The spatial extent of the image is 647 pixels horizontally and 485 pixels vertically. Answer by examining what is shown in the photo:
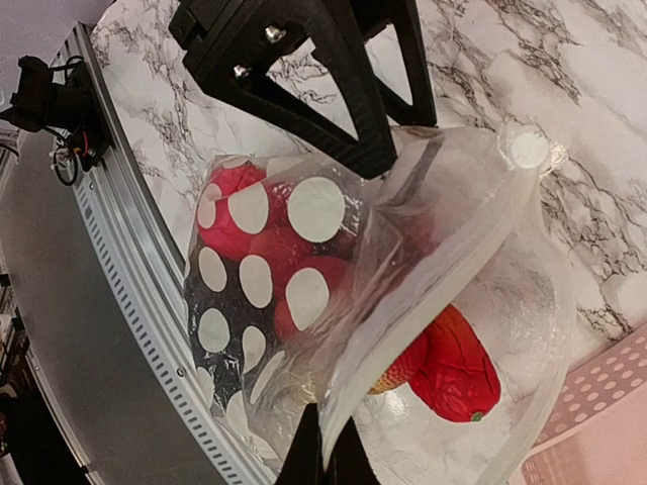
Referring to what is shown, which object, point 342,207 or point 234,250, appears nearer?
point 342,207

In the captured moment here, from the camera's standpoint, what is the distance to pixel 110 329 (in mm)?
409

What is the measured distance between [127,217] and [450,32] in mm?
397

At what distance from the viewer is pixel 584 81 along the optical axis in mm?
203

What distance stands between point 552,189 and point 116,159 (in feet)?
1.54

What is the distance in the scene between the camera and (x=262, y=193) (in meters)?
0.18

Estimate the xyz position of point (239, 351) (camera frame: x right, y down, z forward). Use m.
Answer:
(-0.042, 0.062, 0.186)

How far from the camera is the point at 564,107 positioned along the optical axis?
0.699 ft

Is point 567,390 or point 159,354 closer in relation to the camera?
point 567,390

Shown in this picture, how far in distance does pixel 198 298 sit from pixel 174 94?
0.847 ft

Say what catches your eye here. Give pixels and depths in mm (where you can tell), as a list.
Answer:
- zipper (430,298)
- red strawberry (457,366): 161 mm

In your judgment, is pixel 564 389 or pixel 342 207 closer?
pixel 342 207

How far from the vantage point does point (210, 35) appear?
10.7 centimetres

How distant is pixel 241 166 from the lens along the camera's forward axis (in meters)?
0.20

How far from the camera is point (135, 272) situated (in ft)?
1.25

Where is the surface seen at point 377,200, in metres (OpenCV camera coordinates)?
(0.027, -0.017, 0.147)

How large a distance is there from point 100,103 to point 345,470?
0.52 m

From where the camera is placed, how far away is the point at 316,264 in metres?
0.16
